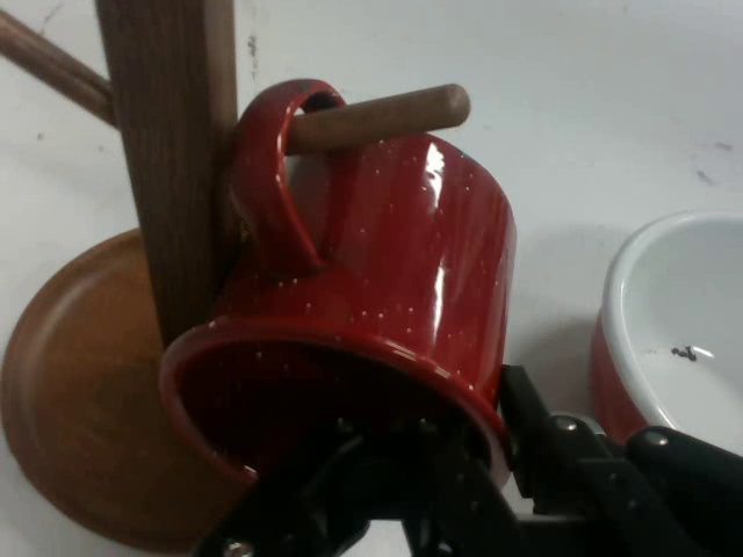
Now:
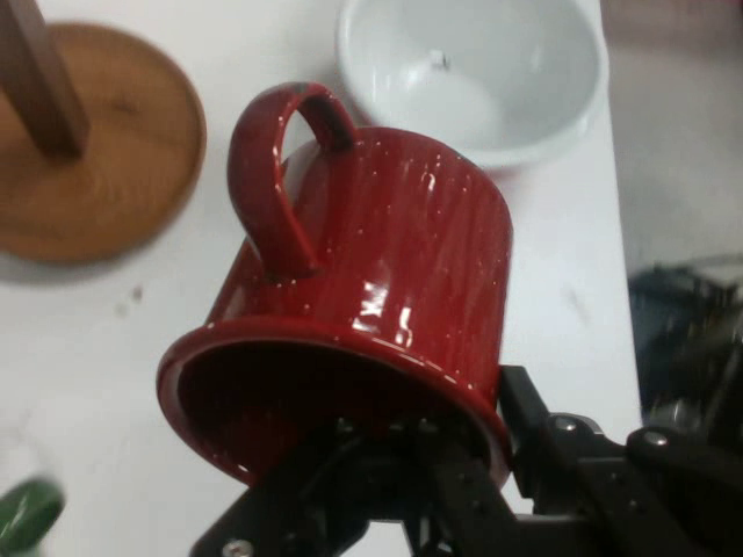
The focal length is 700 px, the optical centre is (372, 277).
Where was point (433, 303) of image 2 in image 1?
moved
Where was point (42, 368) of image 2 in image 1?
out of view
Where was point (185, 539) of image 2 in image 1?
out of view
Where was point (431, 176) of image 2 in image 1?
moved
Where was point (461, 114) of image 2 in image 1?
[715, 425]
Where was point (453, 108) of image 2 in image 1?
[704, 415]
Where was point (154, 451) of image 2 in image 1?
out of view
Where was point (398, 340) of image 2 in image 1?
moved
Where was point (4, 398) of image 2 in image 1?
out of view
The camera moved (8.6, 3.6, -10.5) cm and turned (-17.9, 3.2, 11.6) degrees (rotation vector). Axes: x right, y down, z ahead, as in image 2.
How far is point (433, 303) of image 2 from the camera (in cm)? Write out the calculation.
Same point in image 1: it moved, so can't triangulate
Depth by eye ≈ 14.6 cm
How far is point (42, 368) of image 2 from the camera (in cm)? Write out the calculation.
Same point in image 1: out of view, so can't triangulate
Depth by eye ≈ 36.1 cm
